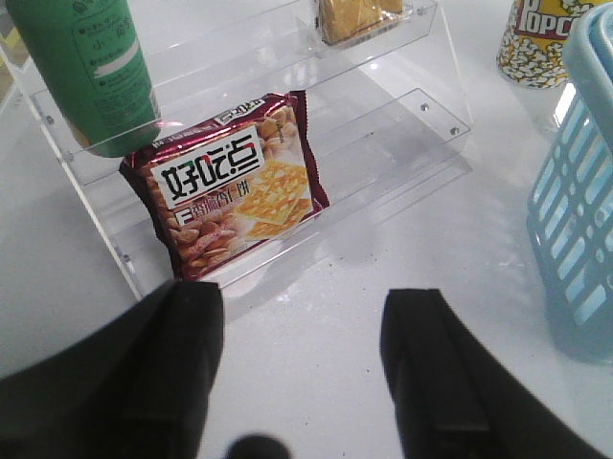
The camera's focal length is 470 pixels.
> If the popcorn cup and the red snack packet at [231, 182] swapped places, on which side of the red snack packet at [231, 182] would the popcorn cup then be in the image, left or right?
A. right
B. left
B
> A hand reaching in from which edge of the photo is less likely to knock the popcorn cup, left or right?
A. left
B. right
A
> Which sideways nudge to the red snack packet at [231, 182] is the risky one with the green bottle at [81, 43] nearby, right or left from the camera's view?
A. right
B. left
B
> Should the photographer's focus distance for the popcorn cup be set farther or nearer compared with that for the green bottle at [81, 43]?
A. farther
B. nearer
A
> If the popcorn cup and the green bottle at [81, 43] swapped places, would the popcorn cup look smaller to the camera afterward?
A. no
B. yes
A
